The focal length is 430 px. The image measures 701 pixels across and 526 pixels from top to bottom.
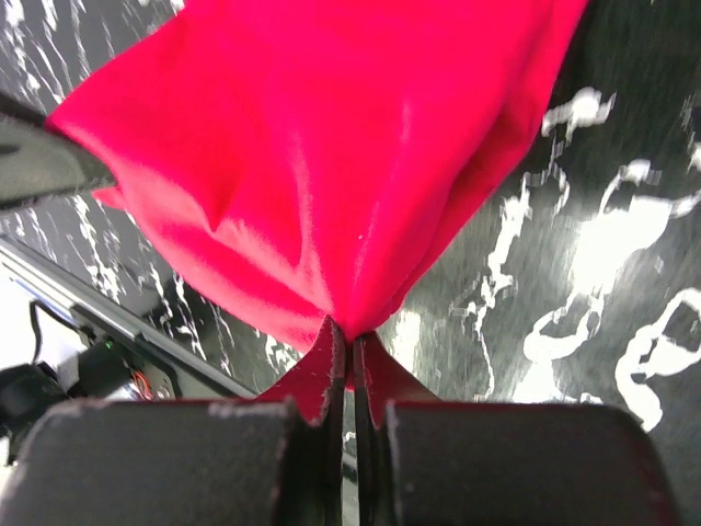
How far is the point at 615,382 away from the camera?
0.196 metres

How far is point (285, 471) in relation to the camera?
3.6 centimetres

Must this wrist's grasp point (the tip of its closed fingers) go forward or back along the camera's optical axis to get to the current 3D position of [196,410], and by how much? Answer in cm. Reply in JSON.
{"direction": "back", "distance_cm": 11.5}

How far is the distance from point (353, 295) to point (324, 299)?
0.012 meters

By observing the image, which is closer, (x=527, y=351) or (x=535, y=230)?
(x=535, y=230)

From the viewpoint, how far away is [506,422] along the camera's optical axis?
3.3 cm

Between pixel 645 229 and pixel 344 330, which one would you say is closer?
pixel 344 330

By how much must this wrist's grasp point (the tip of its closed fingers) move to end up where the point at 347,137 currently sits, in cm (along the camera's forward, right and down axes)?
(0.5, -0.1, -6.6)

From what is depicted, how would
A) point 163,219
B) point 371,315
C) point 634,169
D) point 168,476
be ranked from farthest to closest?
point 163,219
point 634,169
point 371,315
point 168,476

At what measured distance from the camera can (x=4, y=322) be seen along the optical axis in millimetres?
707

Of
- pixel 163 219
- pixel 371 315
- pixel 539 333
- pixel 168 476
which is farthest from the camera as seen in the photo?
pixel 539 333

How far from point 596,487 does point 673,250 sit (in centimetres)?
16.6

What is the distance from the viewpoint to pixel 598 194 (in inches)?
6.48

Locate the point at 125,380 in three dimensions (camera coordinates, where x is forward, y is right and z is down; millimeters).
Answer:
(510, -275, 135)

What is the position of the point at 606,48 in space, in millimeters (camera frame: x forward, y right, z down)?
(143, 85, -74)

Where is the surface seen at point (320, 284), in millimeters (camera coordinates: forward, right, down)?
(136, -11, 5)

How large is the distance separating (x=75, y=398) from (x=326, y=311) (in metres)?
0.456

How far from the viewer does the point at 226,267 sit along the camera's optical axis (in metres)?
0.167

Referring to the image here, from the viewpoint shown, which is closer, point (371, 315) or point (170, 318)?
point (371, 315)

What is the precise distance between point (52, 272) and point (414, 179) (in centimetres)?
59.3

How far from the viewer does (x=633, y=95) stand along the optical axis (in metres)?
0.145

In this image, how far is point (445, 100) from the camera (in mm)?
140

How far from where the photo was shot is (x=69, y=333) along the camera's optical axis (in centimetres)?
59.5

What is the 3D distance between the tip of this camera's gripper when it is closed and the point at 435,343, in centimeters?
11.1

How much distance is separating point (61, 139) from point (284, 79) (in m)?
0.097

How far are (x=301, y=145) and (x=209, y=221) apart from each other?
0.046 meters

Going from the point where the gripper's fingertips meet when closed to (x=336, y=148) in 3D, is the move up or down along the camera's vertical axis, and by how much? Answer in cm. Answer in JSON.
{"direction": "up", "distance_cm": 6.2}
